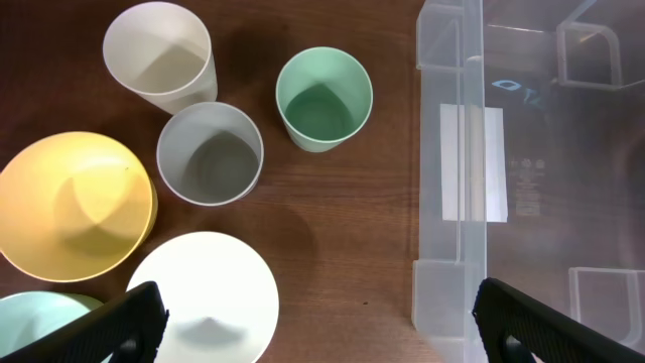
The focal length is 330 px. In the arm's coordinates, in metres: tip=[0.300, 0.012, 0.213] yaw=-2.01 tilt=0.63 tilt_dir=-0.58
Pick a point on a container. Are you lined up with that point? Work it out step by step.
Container: at (531, 65)
Going straight down, the gripper lands at: (299, 255)
Offset right in the image: about 0.263 m
Offset up in the image: about 0.215 m
Image right, in the arm's axes = (cos(yaw), sin(yaw)) = (cos(-2.01), sin(-2.01)) = (-0.425, -0.905)
Image up, in the arm's axes = (-sin(yaw), cos(yaw)) = (0.905, -0.425)
Move = offset right * image right + offset up * image up = 0.263 * (-0.425, -0.905) + 0.215 * (0.905, -0.425) = (0.083, -0.329) m
Target = tip + move = (0.300, 0.012) + (0.083, -0.329) = (0.383, -0.317) m
Length of the move = sqrt(0.083^2 + (-0.329)^2) = 0.339 m
Lined up (within 0.02 m)? 0.339 >= 0.02, so no
